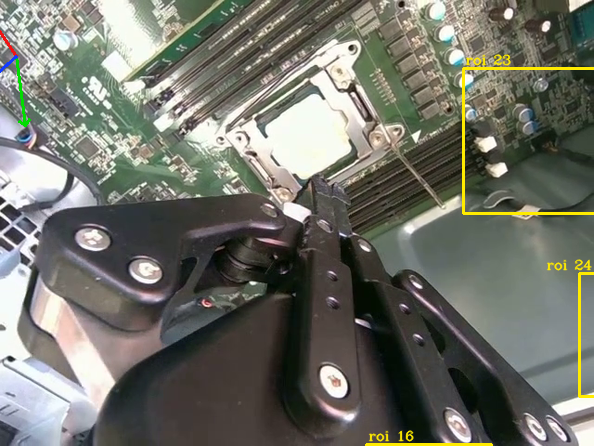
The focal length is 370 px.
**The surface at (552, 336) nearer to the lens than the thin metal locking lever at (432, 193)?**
Yep

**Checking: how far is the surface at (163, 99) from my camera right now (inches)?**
About 8.2 inches

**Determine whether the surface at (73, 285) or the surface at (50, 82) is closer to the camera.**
The surface at (73, 285)

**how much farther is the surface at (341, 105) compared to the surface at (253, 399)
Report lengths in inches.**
About 5.9 inches

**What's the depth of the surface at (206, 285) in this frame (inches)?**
About 3.9 inches

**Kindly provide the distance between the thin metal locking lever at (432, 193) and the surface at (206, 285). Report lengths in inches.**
About 7.5 inches

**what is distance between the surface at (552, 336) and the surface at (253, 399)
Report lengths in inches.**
About 5.9 inches

